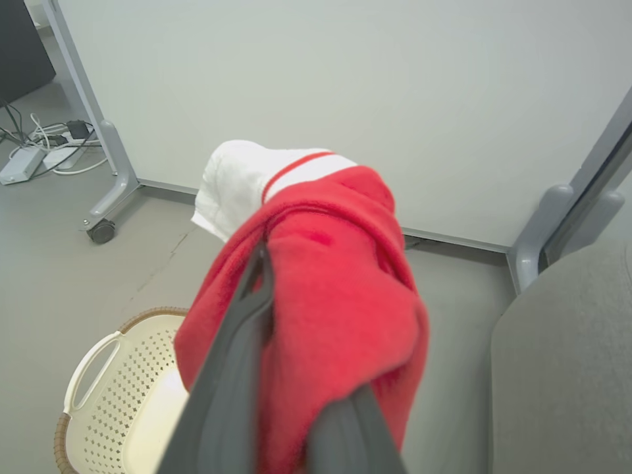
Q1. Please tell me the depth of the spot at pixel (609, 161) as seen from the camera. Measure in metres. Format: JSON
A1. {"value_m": 0.524}

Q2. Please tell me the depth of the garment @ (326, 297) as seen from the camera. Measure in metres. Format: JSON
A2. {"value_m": 0.070}

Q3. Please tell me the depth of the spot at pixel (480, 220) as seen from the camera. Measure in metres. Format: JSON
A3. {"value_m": 0.651}

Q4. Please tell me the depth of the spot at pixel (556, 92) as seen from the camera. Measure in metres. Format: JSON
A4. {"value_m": 0.472}

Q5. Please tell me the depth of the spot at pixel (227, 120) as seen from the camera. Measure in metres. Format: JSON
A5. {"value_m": 0.629}

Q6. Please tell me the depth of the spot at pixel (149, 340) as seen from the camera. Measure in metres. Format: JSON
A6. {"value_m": 0.476}

